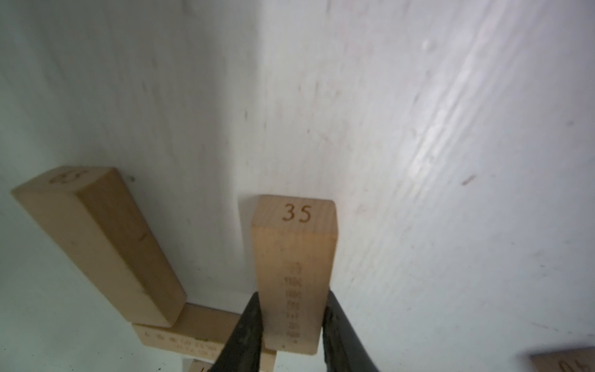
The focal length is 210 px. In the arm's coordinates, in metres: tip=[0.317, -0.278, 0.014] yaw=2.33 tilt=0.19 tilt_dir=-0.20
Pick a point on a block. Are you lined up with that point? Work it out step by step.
Block: at (79, 202)
Where the gripper would land: (295, 301)
Error right in the picture ≈ -0.062 m
Error up in the picture ≈ 0.057 m
Picture right, in the arm's axes = (cos(yaw), sin(yaw)) = (cos(2.33), sin(2.33)) = (-0.688, 0.725)
Picture up, in the arm's axes = (-sin(yaw), cos(yaw)) = (-0.725, -0.688)
Move = error right · picture right + error up · picture up = -0.062 · (-0.688, 0.725) + 0.057 · (-0.725, -0.688) = (0.001, -0.084) m
Goal = tip + move = (0.317, -0.278) + (0.001, -0.084) = (0.318, -0.362) m
Length of the move = √(0.001² + (-0.084)²) = 0.084 m
Lined up (within 0.02 m)? 0.084 ≥ 0.02, so no
